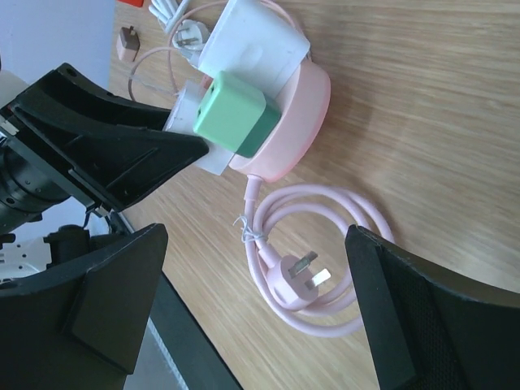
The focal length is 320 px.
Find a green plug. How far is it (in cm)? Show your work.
Position in the image: (237, 117)
Opposite edges: (203, 98), (268, 134)
Span in pixels = sqrt((268 - 203)**2 + (134 - 98)**2) = 74 px
Physical span ~ 4.7 cm
Distance from the camera = focal length * physical span / span in pixels = 320 * 4.7 / 74 = 20.3 cm
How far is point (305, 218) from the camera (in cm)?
29.6
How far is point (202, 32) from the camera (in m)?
0.364
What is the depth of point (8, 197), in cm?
24.3
